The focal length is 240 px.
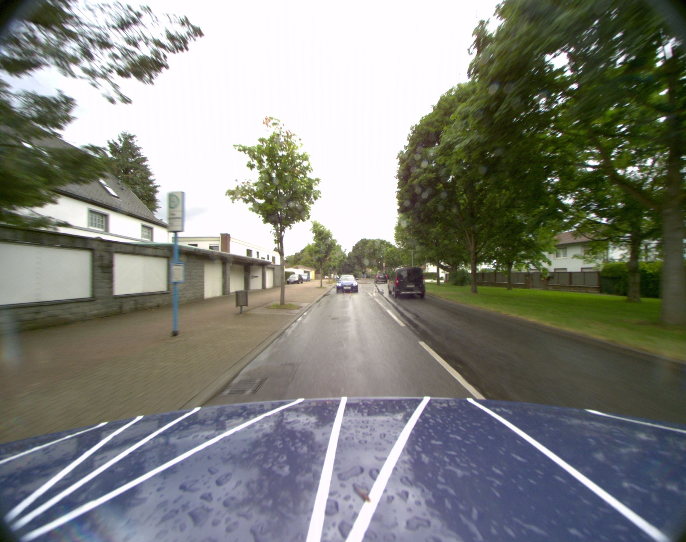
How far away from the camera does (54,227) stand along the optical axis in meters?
7.26

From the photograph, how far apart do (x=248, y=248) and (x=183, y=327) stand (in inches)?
1329

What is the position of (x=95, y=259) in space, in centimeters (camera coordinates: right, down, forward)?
(-727, -32, 725)

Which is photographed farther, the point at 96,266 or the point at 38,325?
the point at 96,266

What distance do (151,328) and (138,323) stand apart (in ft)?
2.80

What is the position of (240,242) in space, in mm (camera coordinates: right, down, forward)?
(-15014, -4105, 36083)

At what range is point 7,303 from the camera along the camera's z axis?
18.0 ft

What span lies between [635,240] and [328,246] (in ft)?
70.2

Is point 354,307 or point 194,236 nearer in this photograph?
point 354,307

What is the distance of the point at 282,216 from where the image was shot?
1084cm

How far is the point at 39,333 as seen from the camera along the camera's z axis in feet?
19.2

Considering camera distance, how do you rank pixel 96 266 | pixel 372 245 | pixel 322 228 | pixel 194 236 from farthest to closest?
1. pixel 372 245
2. pixel 194 236
3. pixel 322 228
4. pixel 96 266

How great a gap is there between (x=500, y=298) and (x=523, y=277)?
1875cm

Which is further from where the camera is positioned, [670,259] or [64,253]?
[64,253]

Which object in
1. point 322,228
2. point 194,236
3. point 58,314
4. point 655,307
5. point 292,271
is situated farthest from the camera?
point 292,271

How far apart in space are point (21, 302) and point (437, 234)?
23.6 meters

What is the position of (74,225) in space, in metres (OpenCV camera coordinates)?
(-13.56, -2.31, 12.50)

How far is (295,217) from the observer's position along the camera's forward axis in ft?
37.5

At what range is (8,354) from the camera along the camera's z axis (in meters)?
4.66

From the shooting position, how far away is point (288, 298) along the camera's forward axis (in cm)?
1559

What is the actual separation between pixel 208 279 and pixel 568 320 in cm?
1546

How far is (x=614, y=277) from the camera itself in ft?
62.2

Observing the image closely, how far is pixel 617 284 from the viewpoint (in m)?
18.6
